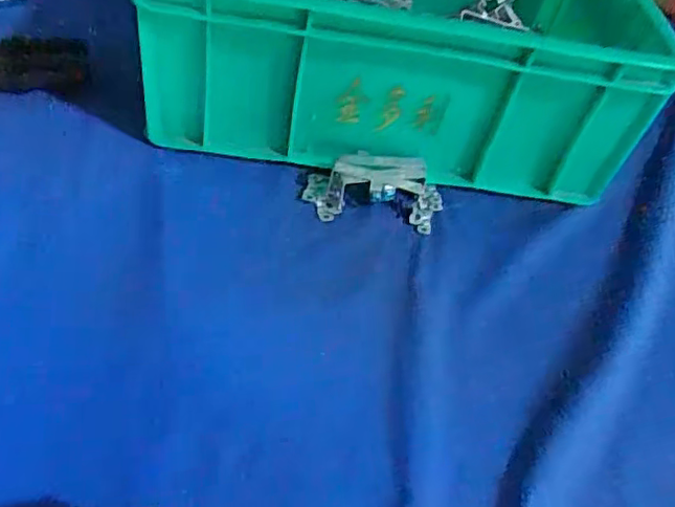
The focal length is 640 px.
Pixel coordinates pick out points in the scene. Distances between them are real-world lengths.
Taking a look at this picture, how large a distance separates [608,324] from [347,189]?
21.4 centimetres

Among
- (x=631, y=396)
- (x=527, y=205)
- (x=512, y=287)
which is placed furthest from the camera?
(x=527, y=205)

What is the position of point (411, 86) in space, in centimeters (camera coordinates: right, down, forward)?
(5.6, -12.6, 48.0)

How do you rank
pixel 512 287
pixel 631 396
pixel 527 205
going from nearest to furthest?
pixel 631 396 → pixel 512 287 → pixel 527 205

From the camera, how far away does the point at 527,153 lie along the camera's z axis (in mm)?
529

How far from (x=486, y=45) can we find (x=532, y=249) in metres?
0.164

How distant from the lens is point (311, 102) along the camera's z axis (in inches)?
19.49

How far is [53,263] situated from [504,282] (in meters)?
0.448

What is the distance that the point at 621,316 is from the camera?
0.456m

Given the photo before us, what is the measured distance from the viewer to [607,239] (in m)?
0.515

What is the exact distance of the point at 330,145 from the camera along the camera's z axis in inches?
20.52

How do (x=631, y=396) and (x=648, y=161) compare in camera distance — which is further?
(x=648, y=161)

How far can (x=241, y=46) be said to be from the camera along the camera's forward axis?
1.491ft

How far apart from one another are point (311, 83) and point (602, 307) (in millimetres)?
271

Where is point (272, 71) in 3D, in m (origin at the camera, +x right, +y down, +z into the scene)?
(-0.048, -0.135, 0.474)

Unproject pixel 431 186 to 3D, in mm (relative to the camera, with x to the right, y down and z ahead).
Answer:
(79, -56, 533)

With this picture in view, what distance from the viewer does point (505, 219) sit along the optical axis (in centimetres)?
53.2

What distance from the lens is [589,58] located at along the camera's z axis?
46.0 cm

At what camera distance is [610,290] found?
47.5cm

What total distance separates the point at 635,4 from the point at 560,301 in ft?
1.225

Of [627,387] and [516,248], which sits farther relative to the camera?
[516,248]

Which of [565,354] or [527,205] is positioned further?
[527,205]

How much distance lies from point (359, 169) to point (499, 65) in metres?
0.128
